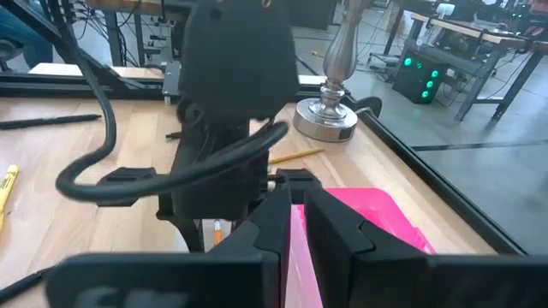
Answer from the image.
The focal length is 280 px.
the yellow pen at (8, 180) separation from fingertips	40 centimeters
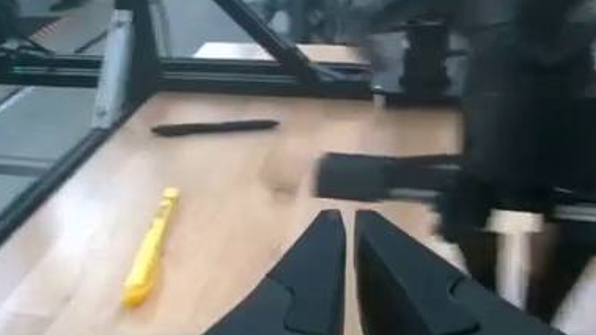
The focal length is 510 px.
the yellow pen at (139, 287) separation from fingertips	30 centimeters
